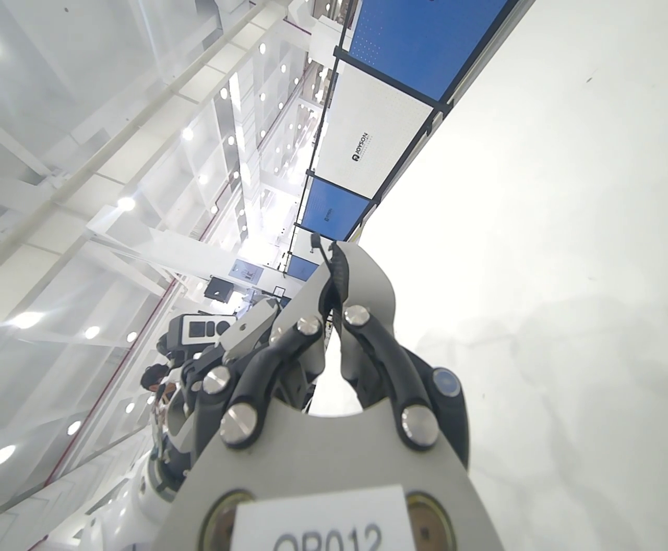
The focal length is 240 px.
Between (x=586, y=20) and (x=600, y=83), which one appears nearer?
(x=600, y=83)

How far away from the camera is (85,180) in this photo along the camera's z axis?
295.5 cm

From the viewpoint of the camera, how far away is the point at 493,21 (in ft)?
4.873

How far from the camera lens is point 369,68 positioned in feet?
5.767

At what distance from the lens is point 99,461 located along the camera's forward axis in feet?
13.675

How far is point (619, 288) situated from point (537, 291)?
0.039 m

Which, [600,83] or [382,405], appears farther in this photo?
[600,83]

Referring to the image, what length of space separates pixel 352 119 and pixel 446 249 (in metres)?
2.159

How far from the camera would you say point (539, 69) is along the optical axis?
22.8cm

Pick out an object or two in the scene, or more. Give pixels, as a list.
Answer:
- zip tie (316,239)

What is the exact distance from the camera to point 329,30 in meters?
3.993

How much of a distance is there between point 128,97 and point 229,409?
16.352 ft

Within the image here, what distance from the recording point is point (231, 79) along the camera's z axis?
4.166 metres

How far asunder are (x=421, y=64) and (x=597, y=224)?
2.164 m

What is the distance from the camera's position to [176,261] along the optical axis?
3.406 meters

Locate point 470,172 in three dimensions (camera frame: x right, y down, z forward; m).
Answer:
(0.151, -0.105, 0.280)

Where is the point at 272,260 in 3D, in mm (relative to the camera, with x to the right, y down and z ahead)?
(-1782, 11, 5705)
